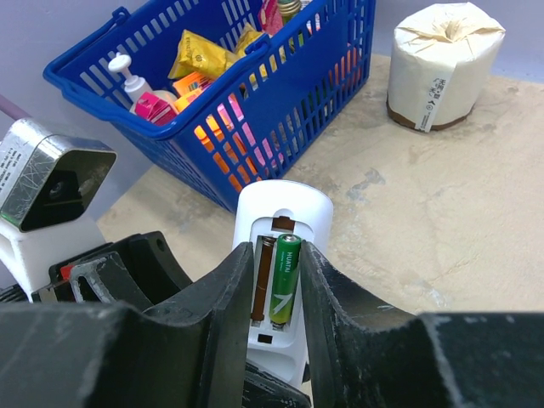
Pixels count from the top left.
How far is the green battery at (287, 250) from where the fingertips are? 0.008 meters
